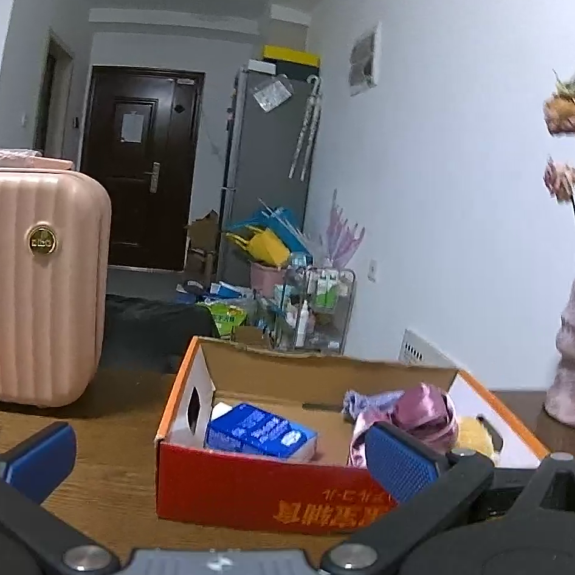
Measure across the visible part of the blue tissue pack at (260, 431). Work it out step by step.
Actual size: about 8.6 cm
Edge pixels: (208, 424), (316, 439)
Size in the image = sqrt((316 - 208)^2 + (439 - 424)^2) = 109 px
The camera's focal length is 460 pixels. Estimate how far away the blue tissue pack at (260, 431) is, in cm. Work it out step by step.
Distance from the camera = focal length * actual size / size in the image = 460 * 8.6 / 109 = 36.3 cm
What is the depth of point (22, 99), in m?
2.572
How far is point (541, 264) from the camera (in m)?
0.867
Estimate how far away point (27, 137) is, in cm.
285.8
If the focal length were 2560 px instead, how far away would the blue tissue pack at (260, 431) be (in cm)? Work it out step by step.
Distance from the camera = focal length * actual size / size in the image = 2560 * 8.6 / 109 = 202.0 cm
